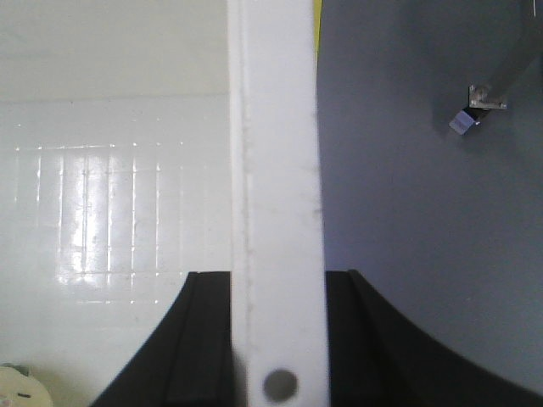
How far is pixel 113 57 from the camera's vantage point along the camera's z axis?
0.25 metres

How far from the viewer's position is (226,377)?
74 millimetres

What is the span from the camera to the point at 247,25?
8.2cm

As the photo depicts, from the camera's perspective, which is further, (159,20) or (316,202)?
(159,20)

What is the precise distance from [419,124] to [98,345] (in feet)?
3.47

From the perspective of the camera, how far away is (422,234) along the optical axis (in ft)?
3.71

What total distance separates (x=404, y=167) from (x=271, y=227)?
1144 mm

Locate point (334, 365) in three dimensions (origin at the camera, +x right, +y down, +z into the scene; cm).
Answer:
(1.2, 3.2, 7.7)

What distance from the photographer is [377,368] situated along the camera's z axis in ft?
0.25

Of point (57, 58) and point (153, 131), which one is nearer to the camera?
point (57, 58)

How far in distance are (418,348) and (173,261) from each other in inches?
10.90

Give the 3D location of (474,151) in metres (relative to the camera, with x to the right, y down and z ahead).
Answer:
(0.553, -0.104, 1.148)

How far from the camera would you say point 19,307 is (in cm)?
33.3

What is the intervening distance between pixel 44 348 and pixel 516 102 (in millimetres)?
1247

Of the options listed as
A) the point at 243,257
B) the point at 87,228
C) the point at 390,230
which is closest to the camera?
the point at 243,257

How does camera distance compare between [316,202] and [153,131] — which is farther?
[153,131]

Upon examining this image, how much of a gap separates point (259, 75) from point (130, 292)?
0.29 meters

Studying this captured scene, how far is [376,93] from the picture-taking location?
1.20 metres

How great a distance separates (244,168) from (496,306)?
1.22 m

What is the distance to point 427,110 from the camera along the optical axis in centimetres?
117.8

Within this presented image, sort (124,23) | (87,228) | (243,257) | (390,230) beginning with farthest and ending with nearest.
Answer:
(390,230) > (87,228) > (124,23) > (243,257)

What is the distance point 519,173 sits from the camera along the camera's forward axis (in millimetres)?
1130

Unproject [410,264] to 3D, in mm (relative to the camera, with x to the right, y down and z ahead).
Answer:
(373, 200, 1130)
